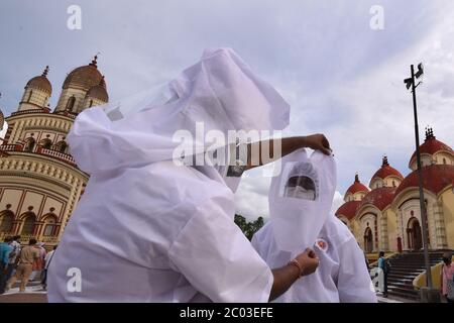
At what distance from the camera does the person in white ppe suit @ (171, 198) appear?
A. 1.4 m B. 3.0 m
A
